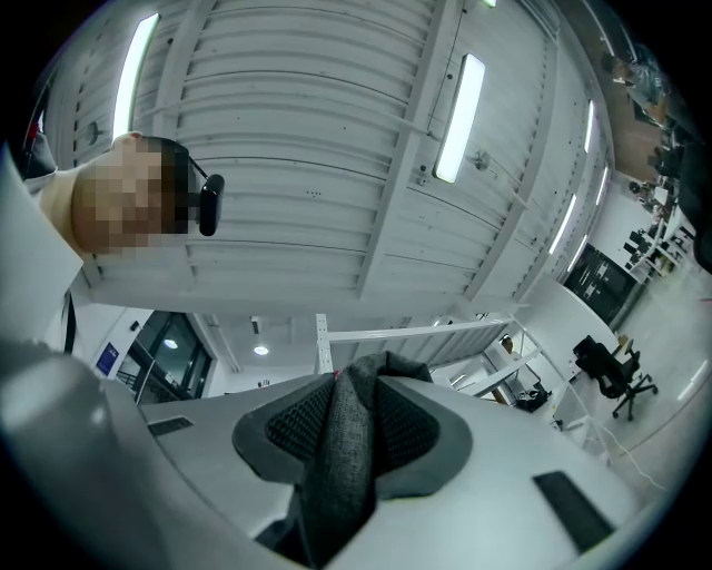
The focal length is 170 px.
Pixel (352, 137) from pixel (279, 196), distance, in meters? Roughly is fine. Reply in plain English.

In the real scene, pixel (352, 137) and pixel (279, 196) are separated by 0.79 meters, point to point.

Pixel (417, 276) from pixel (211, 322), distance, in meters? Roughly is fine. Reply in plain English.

In the real scene, pixel (417, 276) and pixel (211, 322) are separated by 6.25 meters, point to point.

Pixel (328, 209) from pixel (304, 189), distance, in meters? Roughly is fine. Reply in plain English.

In the real scene, pixel (328, 209) and pixel (304, 189) are separated by 0.28 meters, point to point.

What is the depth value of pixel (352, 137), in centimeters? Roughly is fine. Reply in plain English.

Pixel (352, 137) appears at a camera distance of 111 centimeters.

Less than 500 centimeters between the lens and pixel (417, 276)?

Yes

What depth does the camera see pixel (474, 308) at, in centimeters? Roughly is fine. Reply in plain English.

Looking through the camera, pixel (474, 308) is about 295 centimeters away.

